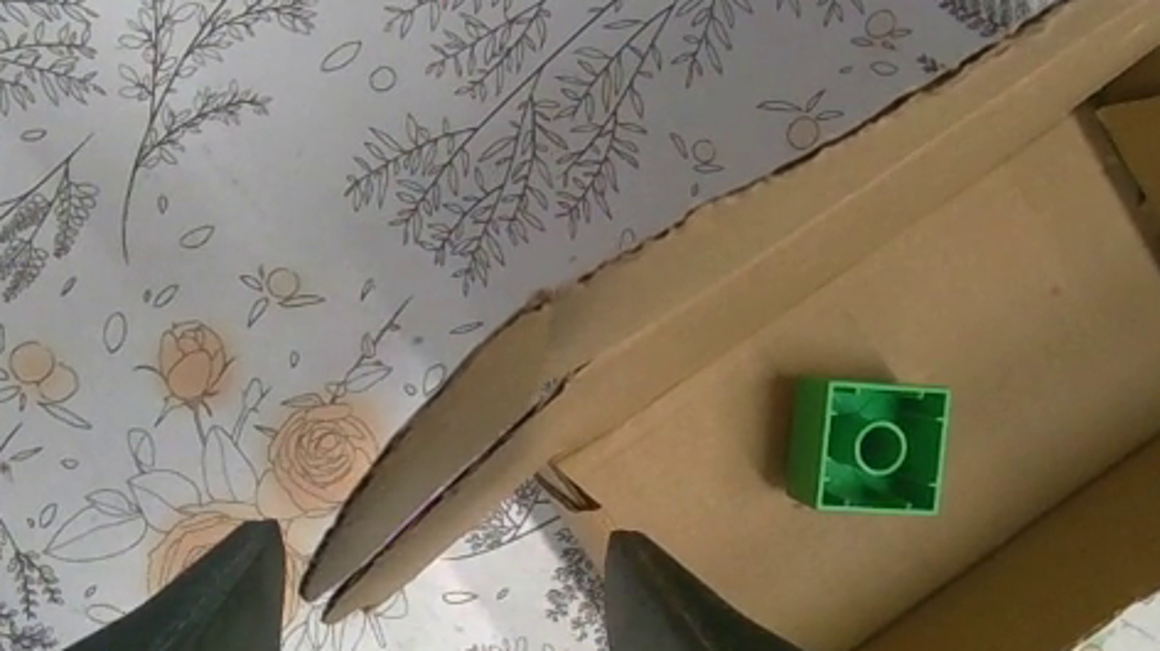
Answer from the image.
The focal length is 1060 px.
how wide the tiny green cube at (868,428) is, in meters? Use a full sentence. The physical width of the tiny green cube at (868,428) comes out to 0.037 meters.
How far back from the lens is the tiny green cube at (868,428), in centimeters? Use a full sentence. The tiny green cube at (868,428) lies at roughly 25.6 centimeters from the camera.
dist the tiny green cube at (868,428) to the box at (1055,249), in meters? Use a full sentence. Taking depth into account, the tiny green cube at (868,428) and the box at (1055,249) are 0.076 meters apart.
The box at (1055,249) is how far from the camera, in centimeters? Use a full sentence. Seen from the camera, the box at (1055,249) lies at a depth of 27.5 centimeters.
